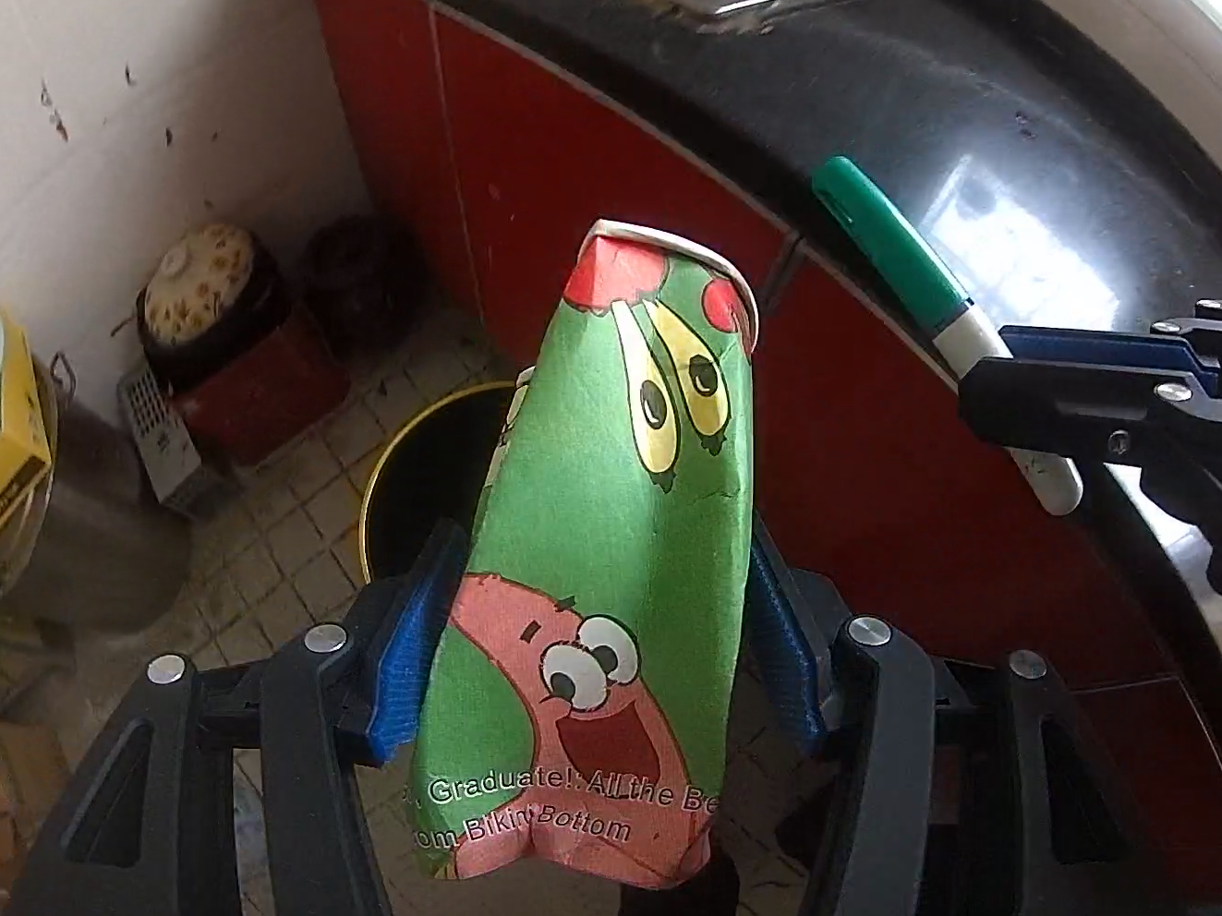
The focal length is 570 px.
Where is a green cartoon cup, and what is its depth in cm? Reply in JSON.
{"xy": [580, 679], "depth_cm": 7.4}
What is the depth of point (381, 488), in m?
0.398
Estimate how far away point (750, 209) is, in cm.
27.9
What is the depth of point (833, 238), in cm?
20.9
